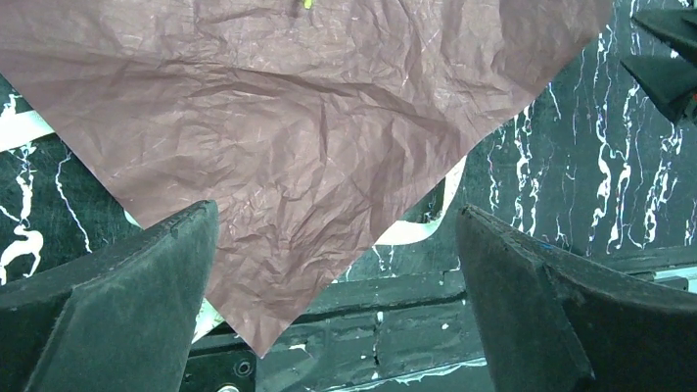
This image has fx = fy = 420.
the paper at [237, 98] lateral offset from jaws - left by 7.3 centimetres
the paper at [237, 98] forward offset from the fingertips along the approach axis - 14.9 centimetres
